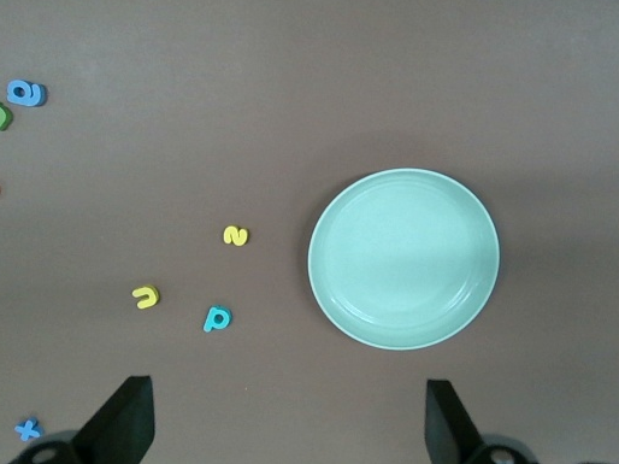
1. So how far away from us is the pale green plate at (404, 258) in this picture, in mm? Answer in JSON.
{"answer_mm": 503}
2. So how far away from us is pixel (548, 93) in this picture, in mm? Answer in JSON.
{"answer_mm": 456}
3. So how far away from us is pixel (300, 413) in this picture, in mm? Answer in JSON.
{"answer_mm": 563}
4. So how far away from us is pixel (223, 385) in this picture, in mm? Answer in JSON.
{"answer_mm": 557}
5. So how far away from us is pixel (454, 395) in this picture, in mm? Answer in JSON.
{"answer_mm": 132}
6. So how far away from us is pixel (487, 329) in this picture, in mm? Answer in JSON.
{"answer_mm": 524}
